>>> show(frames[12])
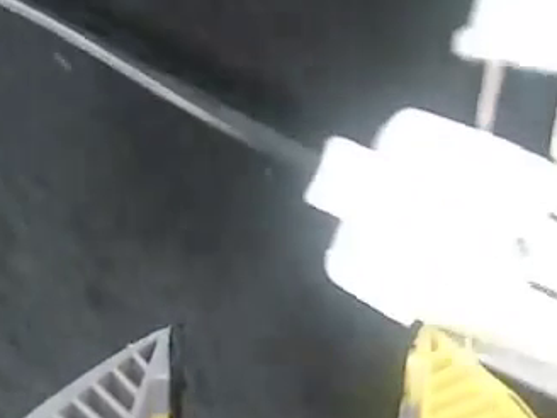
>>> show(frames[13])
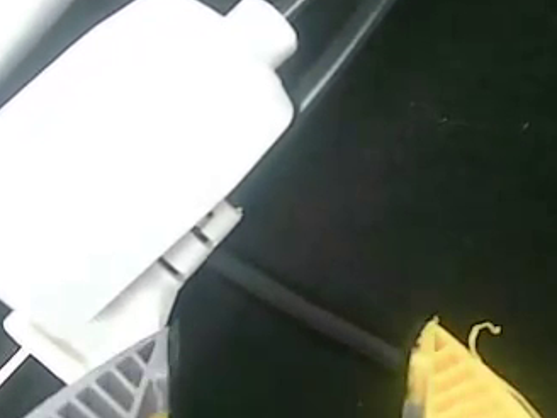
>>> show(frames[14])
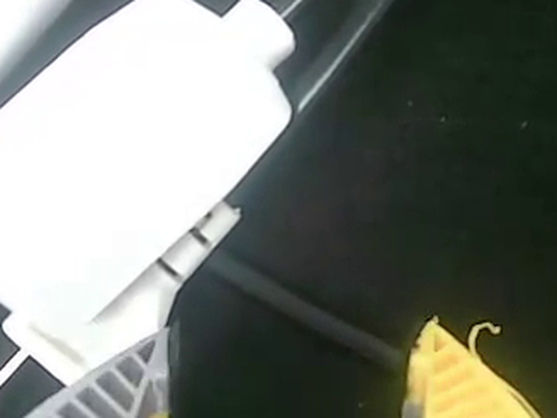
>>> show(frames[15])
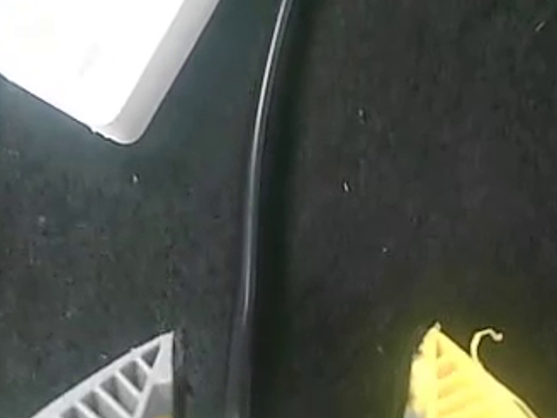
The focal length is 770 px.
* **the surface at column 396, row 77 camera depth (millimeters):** 150
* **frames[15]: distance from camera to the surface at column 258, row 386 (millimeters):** 144
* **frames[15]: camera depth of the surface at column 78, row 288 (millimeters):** 147
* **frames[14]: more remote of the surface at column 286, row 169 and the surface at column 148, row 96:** surface at column 286, row 169
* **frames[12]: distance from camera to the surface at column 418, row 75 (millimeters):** 141
